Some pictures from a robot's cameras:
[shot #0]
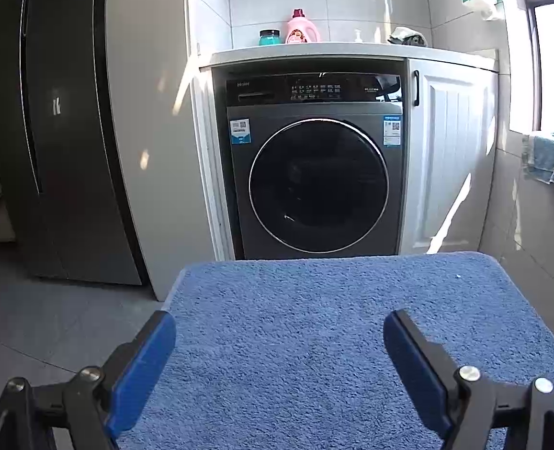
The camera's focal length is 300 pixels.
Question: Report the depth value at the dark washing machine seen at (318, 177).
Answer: It's roughly 959 millimetres from the lens.

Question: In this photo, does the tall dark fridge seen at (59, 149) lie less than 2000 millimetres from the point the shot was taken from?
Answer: yes

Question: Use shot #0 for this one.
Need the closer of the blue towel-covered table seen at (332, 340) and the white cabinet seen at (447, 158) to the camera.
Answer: Pretty sure it's the blue towel-covered table.

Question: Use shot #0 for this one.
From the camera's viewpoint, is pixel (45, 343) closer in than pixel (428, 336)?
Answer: no

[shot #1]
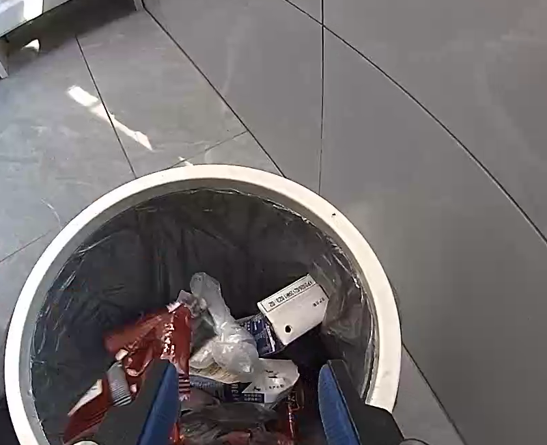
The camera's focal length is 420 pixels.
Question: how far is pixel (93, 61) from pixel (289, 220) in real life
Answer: Roughly 775 millimetres in a straight line.

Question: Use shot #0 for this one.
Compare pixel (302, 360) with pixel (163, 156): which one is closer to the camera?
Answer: Should be pixel (302, 360).

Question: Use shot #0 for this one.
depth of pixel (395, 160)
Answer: 927 millimetres.

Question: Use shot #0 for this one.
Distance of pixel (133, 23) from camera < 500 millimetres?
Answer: no

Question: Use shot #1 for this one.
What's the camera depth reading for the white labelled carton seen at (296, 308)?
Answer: I'd estimate 312 millimetres.

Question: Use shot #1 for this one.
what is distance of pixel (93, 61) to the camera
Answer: It's 840 millimetres away.

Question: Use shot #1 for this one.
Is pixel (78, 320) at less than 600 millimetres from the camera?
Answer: yes

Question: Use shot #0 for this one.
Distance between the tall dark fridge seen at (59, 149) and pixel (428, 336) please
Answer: Roughly 1376 millimetres in a straight line.

